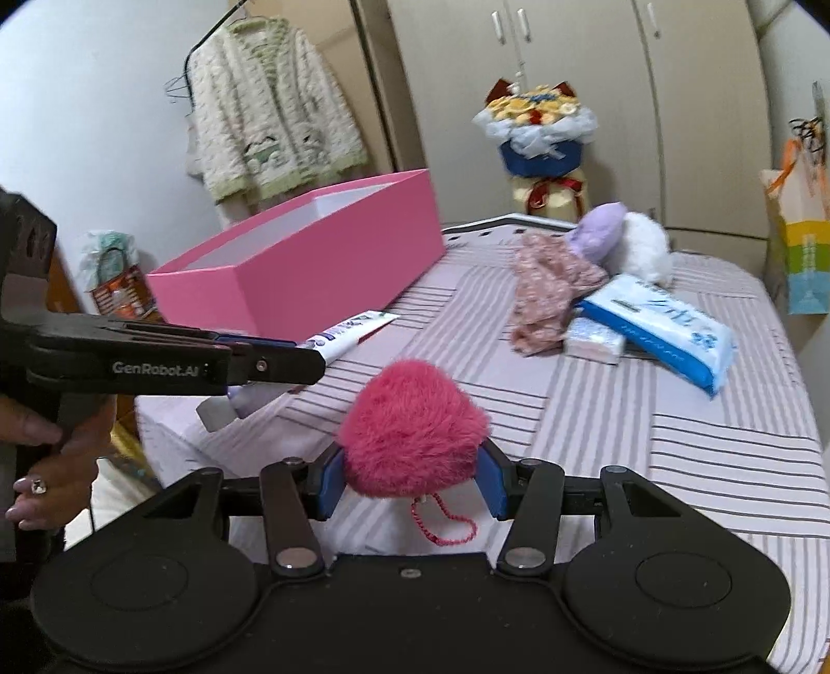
Coming at the pink fluffy pompom at (410, 436) from the side opposite the cream knitted cardigan at (275, 122): is that the left or right in the camera image?
A. left B. right
B.
Is it false that the cream knitted cardigan at (275, 122) sits right of the photo's centre?
A. no B. yes
B.
